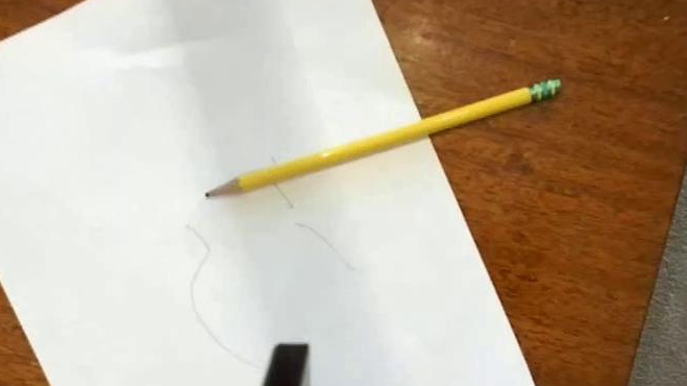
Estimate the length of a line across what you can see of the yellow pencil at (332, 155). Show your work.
Real size: about 17.4 cm
Opposite edges: (207, 195), (561, 85)
Size in pixels = sqrt((561 - 207)^2 + (195 - 85)^2) = 371 px
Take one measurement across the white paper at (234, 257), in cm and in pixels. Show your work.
Real size: about 21.7 cm
Opposite edges: (35, 356), (438, 158)
Size in pixels = sqrt((438 - 35)^2 + (356 - 158)^2) = 449 px
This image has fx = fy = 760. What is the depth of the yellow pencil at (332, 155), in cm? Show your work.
Distance from the camera = focal length * real size / size in pixels = 760 * 17.4 / 371 = 35.6 cm
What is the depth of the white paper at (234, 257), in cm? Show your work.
Distance from the camera = focal length * real size / size in pixels = 760 * 21.7 / 449 = 36.7 cm
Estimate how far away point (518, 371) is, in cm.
37.0
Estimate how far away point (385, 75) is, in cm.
36.0
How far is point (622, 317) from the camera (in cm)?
37.0
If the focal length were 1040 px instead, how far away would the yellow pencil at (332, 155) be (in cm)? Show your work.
Distance from the camera = focal length * real size / size in pixels = 1040 * 17.4 / 371 = 48.8 cm
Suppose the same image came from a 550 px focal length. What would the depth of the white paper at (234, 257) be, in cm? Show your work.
Distance from the camera = focal length * real size / size in pixels = 550 * 21.7 / 449 = 26.6 cm
